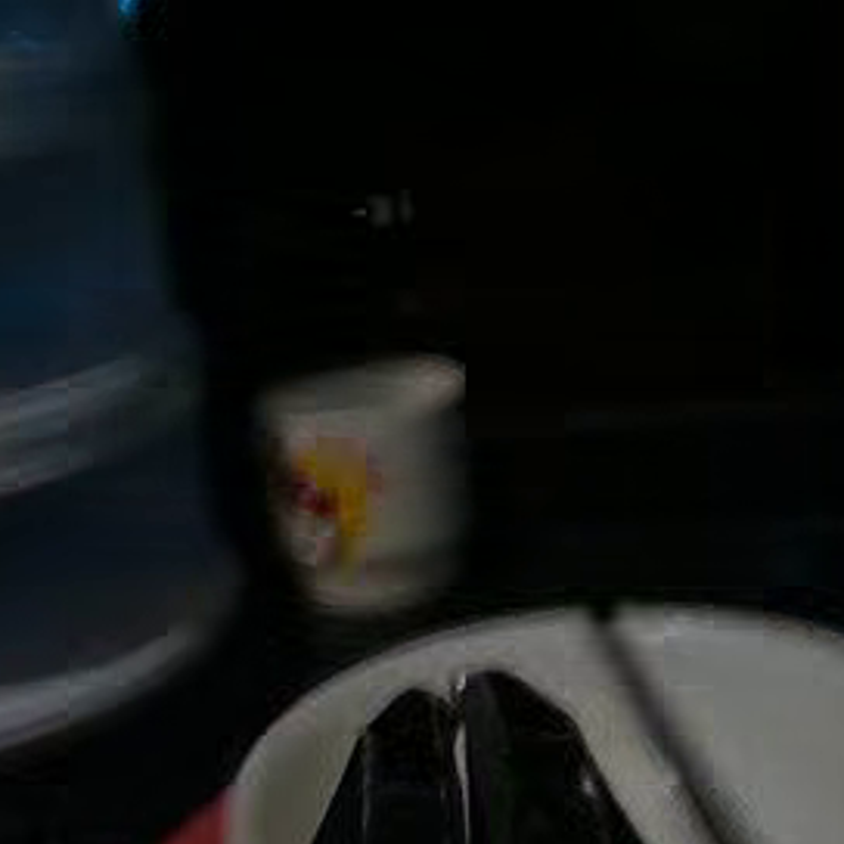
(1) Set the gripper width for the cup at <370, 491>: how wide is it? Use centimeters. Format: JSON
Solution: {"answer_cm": 7.4}
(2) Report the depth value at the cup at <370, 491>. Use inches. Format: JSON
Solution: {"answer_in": 18.9}
